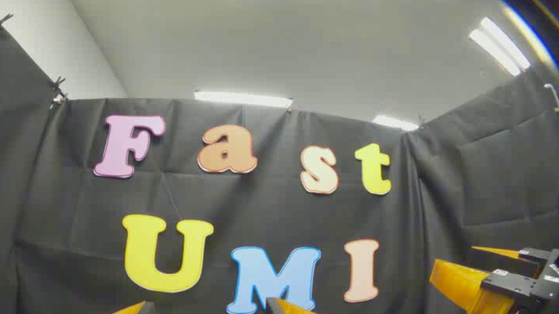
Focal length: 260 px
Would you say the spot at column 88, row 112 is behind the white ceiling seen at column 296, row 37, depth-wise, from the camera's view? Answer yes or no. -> no
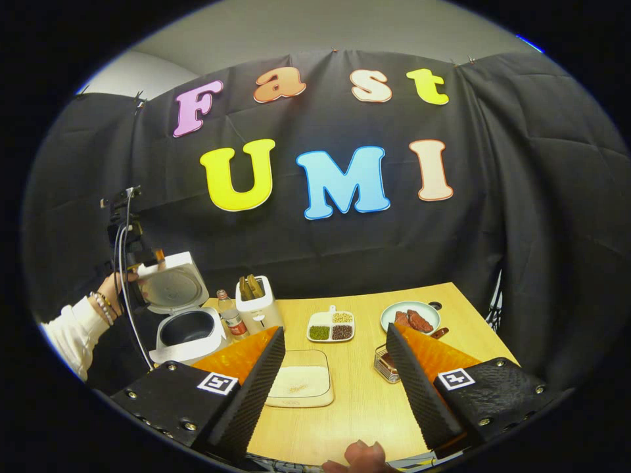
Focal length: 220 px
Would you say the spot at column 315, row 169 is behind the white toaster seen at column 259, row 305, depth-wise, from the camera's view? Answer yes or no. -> yes
